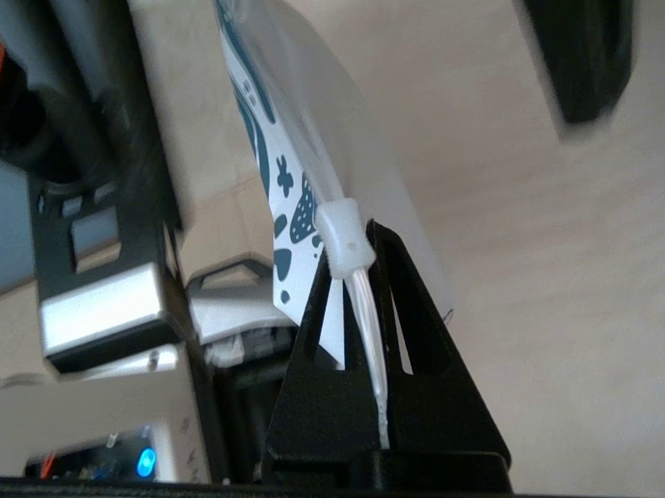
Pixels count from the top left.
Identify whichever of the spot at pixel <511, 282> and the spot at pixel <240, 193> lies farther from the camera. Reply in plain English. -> The spot at pixel <240, 193> is the farther one.
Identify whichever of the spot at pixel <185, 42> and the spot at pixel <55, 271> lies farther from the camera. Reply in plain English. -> The spot at pixel <185, 42> is the farther one.
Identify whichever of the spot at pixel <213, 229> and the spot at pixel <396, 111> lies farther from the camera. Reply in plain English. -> The spot at pixel <213, 229> is the farther one.
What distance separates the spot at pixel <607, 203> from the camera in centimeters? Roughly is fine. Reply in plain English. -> Its depth is about 21 centimetres.
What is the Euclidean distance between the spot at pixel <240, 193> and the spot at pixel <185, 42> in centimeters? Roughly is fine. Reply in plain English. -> roughly 57 centimetres
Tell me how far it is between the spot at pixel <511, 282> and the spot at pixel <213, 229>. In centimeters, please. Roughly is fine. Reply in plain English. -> About 105 centimetres.
